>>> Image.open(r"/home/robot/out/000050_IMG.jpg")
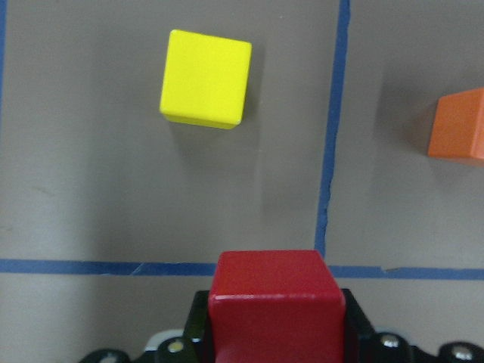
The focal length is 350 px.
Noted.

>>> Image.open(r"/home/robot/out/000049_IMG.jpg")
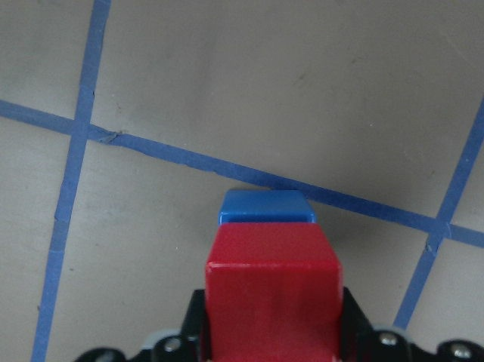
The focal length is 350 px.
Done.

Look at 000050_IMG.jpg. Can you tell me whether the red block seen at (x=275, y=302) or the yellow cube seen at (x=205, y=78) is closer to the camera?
red block
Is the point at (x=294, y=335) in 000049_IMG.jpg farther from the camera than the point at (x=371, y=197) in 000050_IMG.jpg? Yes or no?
No.
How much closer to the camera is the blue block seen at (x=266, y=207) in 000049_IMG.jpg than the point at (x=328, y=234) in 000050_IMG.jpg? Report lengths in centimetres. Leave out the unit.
9.3
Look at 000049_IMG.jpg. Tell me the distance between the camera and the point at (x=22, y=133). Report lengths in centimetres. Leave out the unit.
22.1
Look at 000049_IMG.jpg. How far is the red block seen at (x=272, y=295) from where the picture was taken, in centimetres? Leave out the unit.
13.1
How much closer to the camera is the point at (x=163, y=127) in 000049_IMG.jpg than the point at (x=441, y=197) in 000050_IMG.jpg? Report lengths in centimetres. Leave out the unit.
7.3
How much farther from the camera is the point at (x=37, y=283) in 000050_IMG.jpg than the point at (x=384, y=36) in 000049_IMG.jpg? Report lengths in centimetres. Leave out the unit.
4.6
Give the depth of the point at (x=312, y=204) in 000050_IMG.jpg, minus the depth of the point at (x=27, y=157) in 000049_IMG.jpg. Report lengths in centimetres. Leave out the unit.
5.2
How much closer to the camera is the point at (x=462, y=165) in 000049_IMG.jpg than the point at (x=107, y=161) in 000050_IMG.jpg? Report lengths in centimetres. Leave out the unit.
3.3
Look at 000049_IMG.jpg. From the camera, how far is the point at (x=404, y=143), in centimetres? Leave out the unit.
21.8
